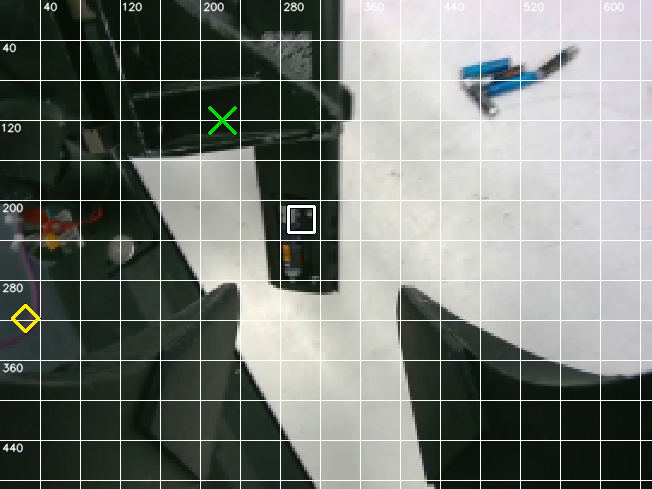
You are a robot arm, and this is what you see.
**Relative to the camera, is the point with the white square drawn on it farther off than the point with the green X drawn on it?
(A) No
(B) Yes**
(B)

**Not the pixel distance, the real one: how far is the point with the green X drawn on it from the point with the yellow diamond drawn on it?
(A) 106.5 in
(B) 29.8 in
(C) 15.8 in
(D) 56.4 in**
(C)

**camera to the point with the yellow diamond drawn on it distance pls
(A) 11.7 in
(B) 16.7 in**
(B)

